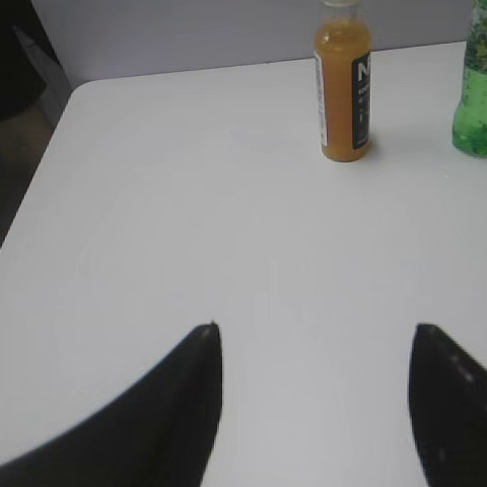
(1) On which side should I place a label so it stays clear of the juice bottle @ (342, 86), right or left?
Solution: left
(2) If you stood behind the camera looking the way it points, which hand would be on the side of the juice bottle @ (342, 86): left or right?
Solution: right
